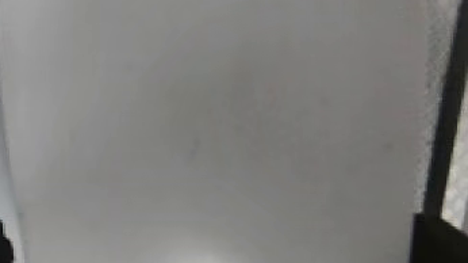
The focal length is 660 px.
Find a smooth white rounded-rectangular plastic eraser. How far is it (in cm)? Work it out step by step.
Location: (208, 190)
Endpoints: (18, 196), (415, 196)
Size in pixels = 415 - 18 = 397 px
Actual size ~ 6.2 cm
Distance from the camera = focal length * actual size / size in pixels = 660 * 6.2 / 397 = 10.3 cm
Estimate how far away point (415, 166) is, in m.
0.101
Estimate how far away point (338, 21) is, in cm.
9.6
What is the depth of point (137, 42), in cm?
9.7
